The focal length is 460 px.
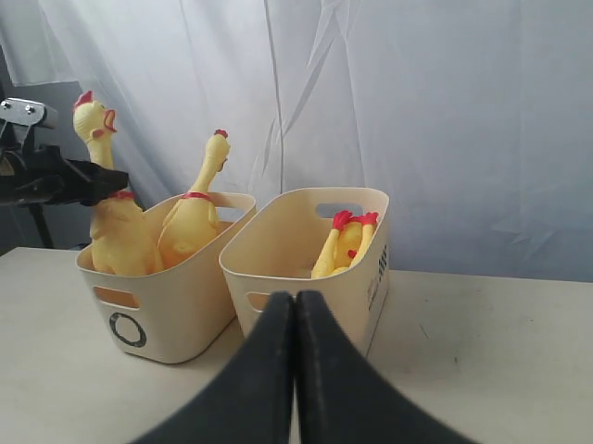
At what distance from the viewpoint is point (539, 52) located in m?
0.613

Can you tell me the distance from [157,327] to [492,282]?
45.1cm

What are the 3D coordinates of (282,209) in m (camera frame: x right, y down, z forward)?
(-0.019, 0.010, 0.679)

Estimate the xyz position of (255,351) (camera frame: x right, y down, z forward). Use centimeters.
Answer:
(-0.7, 2.8, 8.5)

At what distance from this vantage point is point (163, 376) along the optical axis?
0.576m

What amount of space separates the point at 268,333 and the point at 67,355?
666 millimetres

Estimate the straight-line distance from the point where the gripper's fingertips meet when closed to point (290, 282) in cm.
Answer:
35.1

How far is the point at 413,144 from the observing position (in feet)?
2.410

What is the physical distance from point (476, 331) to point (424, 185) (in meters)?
0.273

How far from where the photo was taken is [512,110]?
658mm

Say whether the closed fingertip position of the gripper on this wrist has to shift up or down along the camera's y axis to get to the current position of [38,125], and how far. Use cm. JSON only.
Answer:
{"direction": "up", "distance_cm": 11.3}

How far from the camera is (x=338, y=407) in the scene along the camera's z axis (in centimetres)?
6.7

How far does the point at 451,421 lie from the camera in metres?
0.452

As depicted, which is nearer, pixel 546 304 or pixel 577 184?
pixel 546 304

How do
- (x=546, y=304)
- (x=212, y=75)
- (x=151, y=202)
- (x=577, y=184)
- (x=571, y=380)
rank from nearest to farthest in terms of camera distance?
(x=571, y=380)
(x=546, y=304)
(x=577, y=184)
(x=212, y=75)
(x=151, y=202)

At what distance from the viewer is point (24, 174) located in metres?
0.465

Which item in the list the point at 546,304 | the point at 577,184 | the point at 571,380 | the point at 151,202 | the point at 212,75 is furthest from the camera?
the point at 151,202

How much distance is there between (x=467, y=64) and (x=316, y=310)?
0.639m

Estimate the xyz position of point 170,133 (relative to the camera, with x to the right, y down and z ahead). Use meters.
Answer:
(-0.251, -0.140, 0.921)

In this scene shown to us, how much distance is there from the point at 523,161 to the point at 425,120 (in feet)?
0.504

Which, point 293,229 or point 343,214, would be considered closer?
point 343,214

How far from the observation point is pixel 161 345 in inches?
22.28

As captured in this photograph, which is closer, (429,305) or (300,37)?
(429,305)

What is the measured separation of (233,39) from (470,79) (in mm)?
381

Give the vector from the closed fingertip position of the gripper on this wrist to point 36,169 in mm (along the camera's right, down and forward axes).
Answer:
(-266, -66, 355)

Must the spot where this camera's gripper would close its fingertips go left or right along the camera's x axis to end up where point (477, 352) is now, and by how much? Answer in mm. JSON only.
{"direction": "right", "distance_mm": 210}

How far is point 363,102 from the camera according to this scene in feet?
2.403
